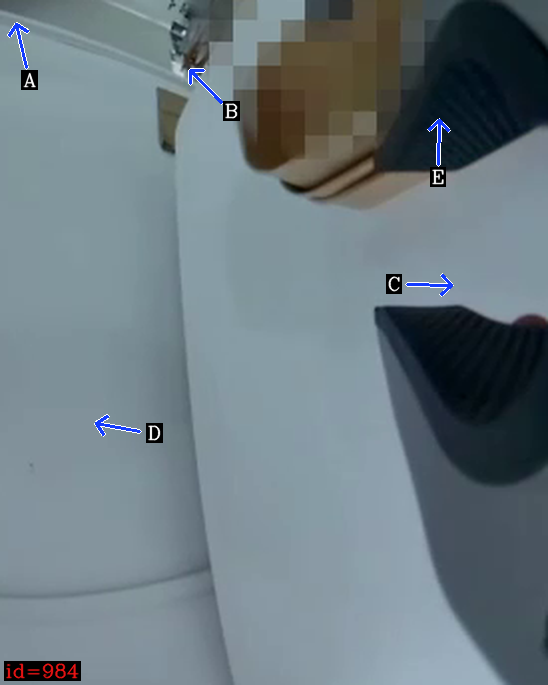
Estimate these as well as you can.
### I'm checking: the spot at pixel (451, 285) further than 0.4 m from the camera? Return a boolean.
false

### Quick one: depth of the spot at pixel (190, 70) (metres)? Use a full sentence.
The camera is separated from the spot at pixel (190, 70) by 1.550 m.

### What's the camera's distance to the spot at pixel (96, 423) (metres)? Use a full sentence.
The spot at pixel (96, 423) is at a depth of 0.408 m.

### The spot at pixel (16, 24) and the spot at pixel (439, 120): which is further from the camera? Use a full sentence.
When the spot at pixel (16, 24) and the spot at pixel (439, 120) are compared by camera distance, the farther is the spot at pixel (16, 24).

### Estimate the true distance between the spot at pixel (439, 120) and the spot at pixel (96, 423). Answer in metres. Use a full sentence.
Between the spot at pixel (439, 120) and the spot at pixel (96, 423), the distance is 0.492 m.

